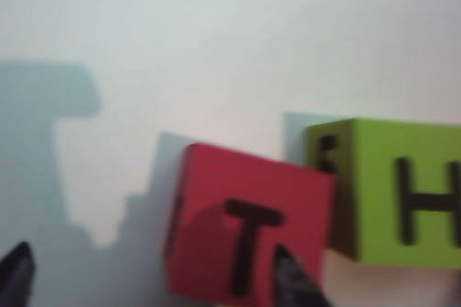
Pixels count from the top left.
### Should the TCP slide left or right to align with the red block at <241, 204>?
right

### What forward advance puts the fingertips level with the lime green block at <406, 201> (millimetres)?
45 millimetres

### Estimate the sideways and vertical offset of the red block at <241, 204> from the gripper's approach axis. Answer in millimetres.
26 millimetres to the right and 22 millimetres down

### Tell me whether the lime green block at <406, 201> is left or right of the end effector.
right

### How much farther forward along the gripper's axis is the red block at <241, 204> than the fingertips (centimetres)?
4.1 centimetres

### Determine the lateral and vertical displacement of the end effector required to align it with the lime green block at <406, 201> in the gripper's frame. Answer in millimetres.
84 millimetres to the right and 24 millimetres down

